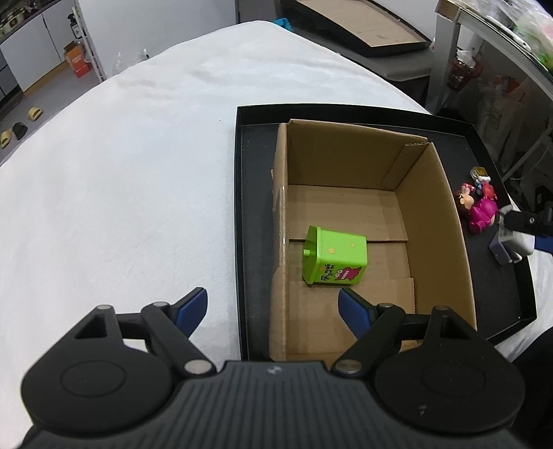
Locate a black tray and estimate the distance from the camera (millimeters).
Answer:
[256, 214], 276 millimeters

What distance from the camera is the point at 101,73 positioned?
1.07 meters

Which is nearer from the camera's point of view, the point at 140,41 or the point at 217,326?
the point at 217,326

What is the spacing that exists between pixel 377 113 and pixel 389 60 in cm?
34.4

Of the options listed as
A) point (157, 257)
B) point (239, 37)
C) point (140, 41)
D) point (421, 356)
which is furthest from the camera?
point (140, 41)

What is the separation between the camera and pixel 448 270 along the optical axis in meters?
0.18

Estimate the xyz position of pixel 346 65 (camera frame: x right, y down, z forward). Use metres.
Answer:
(0.144, -0.324, 0.417)

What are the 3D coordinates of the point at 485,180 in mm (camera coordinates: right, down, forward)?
(320, -76, 285)

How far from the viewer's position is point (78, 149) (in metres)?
0.33

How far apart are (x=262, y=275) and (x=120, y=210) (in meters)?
0.20

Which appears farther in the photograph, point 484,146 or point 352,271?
point 484,146

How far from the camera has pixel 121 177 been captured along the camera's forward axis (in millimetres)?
303

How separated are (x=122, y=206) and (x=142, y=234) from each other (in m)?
0.06

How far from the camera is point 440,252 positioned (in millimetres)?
195

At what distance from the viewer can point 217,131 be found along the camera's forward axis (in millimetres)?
334

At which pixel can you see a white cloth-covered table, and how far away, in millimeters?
[121, 173], 306 millimeters

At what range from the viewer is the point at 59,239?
26.2 cm

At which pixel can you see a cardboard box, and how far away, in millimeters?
(346, 166), 251 millimeters

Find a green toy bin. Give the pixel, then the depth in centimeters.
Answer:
(334, 257), 20.3 centimeters

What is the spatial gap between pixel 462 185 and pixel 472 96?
2.086 feet

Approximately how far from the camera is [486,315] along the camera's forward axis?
8.97 inches
